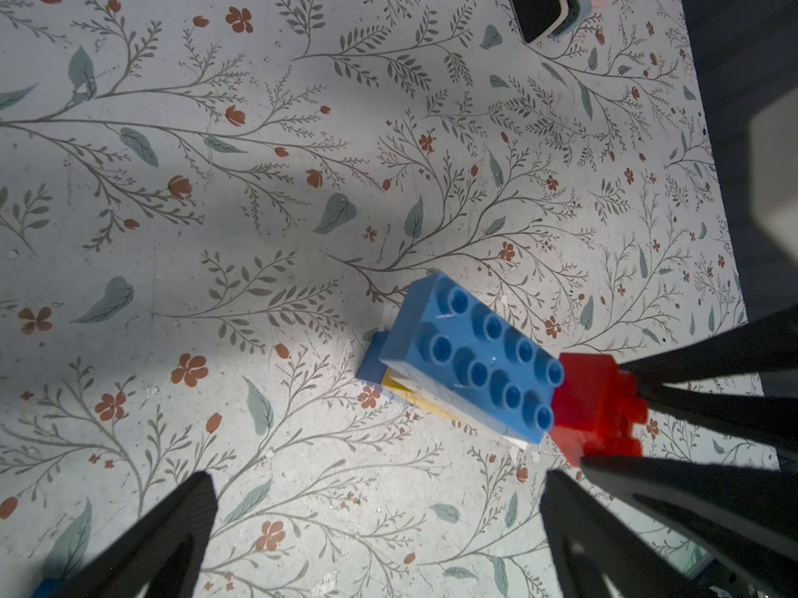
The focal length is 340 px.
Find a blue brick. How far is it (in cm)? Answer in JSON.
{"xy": [452, 344], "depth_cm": 10.7}
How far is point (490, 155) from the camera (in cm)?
28.8
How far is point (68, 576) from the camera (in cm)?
15.0
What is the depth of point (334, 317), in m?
0.215
